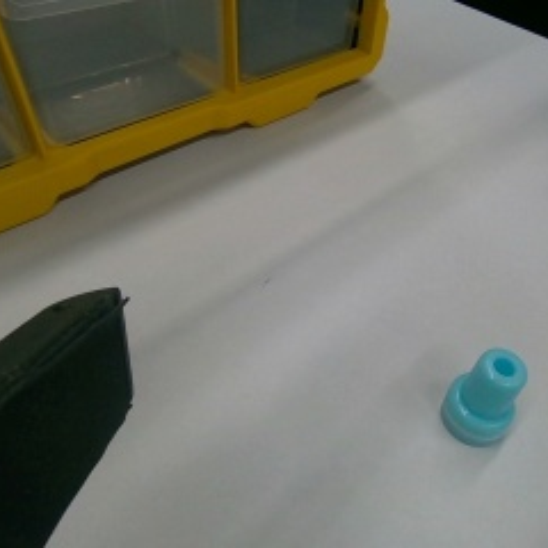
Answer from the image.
The physical width of the small blue spool at pixel (482, 391) comes out to 0.022 m.
Along the camera's viewing axis, the small blue spool at pixel (482, 391) is 0.173 m out.
